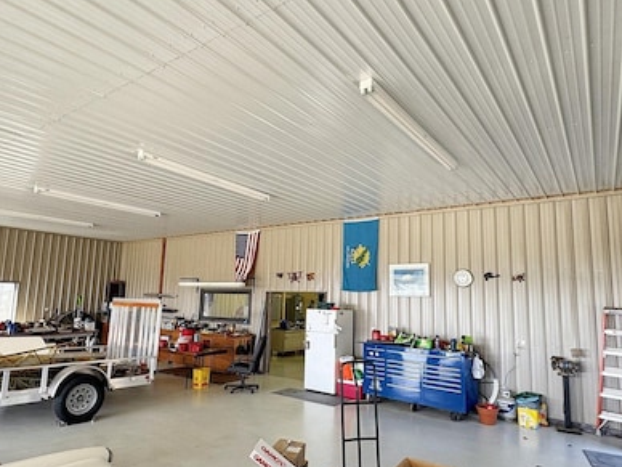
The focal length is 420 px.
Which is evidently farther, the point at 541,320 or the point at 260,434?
the point at 541,320

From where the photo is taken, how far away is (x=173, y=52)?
9.83 ft

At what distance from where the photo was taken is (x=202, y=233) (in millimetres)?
11092

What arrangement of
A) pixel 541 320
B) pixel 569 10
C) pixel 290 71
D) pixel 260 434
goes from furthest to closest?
pixel 541 320
pixel 260 434
pixel 290 71
pixel 569 10

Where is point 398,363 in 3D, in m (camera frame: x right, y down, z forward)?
(1.43, 2.12, 6.76)

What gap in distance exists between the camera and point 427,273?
7.34 meters

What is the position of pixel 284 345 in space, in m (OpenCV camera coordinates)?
(-0.82, 3.53, 12.97)

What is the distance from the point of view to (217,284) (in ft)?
34.1

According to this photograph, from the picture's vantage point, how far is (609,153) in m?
4.65

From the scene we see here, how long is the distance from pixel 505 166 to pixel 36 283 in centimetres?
1149

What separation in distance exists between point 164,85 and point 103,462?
2.78 meters

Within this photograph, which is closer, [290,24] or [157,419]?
[290,24]

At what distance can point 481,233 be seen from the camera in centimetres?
694

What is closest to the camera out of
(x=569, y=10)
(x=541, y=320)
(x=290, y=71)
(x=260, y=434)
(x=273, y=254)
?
(x=569, y=10)

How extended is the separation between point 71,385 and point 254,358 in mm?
3914

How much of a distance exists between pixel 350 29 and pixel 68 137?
3.42 m

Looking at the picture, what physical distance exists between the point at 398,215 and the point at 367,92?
15.9 feet

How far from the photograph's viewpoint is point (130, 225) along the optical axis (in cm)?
1012

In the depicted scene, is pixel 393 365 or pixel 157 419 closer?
pixel 157 419

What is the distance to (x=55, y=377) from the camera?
5469 millimetres

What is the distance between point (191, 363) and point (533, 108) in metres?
7.64

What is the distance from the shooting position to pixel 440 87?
3355 mm

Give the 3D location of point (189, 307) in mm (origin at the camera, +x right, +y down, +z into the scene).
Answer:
(-3214, 1984, 11061)
